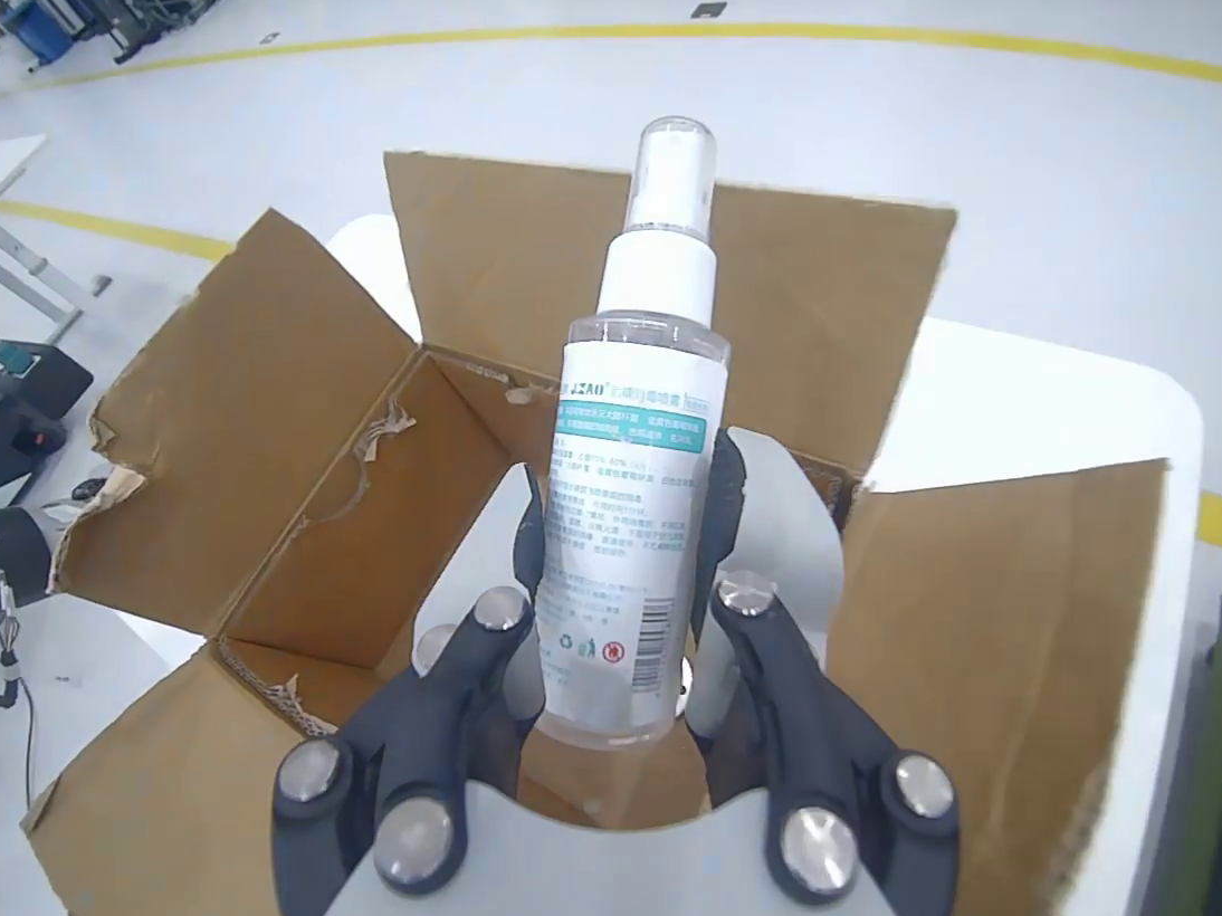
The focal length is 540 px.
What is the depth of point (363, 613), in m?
0.404
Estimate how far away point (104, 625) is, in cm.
126.4
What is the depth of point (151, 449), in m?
0.265
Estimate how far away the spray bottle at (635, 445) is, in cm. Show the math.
Real size ~ 14.4 cm
Edges: (598, 748), (676, 117)
Apparent size = sqrt((676 - 598)**2 + (748 - 117)**2) = 636 px
Distance from the camera = focal length * real size / apparent size = 540 * 14.4 / 636 = 12.2 cm
